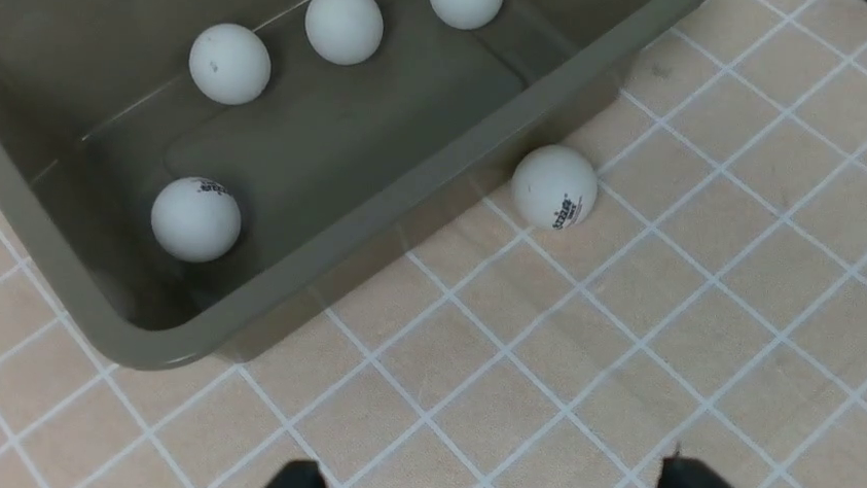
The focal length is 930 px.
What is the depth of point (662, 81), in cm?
48.7
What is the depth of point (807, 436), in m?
0.398
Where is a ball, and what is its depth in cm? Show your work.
Position in the image: (553, 180)
Edges: (515, 201), (595, 174)
Span in the image = √((595 - 515)² + (201 - 174)²) = 84 px
Real span ≈ 3.9 cm
Depth = focal length × real span / span in the image = 930 × 3.9 / 84 = 43.2 cm
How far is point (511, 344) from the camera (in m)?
0.426
